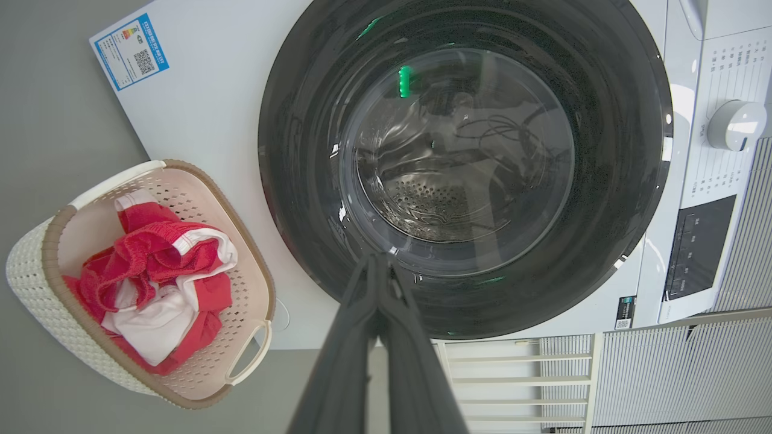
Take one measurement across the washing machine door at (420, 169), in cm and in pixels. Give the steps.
Actual size ≈ 42.6 cm
Endpoints: (260, 169), (666, 169)
Size in pixels = 666 − 260 = 406 px
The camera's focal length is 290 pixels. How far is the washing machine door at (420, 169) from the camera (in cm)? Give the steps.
Distance from the camera = focal length × actual size ÷ size in pixels = 290 × 42.6 ÷ 406 = 30.4 cm
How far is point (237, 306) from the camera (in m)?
0.46
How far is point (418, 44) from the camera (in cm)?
29.5
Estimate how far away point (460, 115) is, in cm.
34.1
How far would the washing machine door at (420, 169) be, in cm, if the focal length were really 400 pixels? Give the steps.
Distance from the camera = focal length × actual size ÷ size in pixels = 400 × 42.6 ÷ 406 = 42.0 cm
